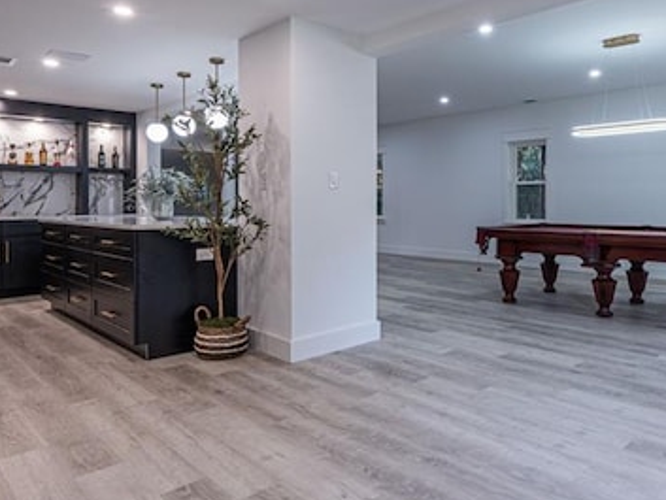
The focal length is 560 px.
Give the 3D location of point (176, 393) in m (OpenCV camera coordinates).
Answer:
(-0.83, 0.77, 3.26)

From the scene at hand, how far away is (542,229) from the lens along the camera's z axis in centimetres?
562

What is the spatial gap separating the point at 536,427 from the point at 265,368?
1.75 m

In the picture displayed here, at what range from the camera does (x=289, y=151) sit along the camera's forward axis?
3.73 meters

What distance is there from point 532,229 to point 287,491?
4.29 meters

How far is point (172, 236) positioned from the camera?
400 centimetres

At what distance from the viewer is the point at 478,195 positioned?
8791 millimetres

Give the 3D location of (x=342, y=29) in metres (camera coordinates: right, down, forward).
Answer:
(0.08, -1.57, 3.89)

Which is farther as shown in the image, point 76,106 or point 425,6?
point 76,106

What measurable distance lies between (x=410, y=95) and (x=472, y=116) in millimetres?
1864

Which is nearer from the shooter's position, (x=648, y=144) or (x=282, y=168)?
(x=282, y=168)

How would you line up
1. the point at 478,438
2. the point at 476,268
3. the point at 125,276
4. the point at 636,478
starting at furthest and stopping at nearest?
the point at 476,268
the point at 125,276
the point at 478,438
the point at 636,478

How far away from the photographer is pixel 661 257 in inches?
172

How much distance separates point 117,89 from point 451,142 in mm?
5181

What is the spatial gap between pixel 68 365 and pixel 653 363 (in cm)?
375

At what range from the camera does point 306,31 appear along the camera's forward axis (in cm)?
374

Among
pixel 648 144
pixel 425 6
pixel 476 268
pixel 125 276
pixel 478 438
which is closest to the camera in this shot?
pixel 478 438

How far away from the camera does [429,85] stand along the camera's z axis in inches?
266

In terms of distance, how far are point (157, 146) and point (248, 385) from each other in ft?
15.8

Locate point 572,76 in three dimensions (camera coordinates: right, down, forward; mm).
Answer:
(2765, -2000, 6030)

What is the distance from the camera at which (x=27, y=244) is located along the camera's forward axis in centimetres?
644

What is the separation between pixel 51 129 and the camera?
24.1 feet

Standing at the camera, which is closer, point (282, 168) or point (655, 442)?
point (655, 442)
